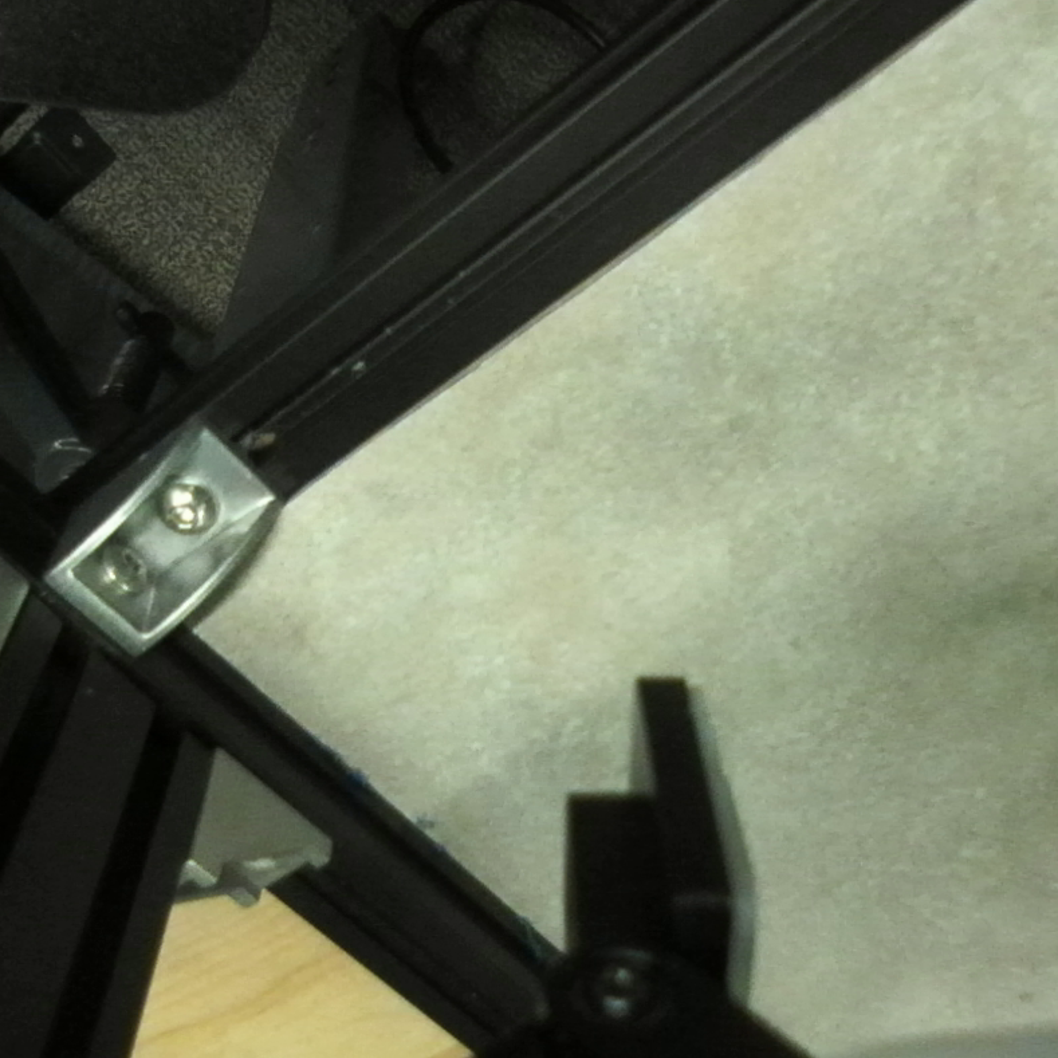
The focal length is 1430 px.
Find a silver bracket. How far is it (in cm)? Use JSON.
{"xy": [154, 549], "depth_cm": 22.6}
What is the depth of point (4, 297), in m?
0.342
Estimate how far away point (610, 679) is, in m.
0.253
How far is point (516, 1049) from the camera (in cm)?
10.9
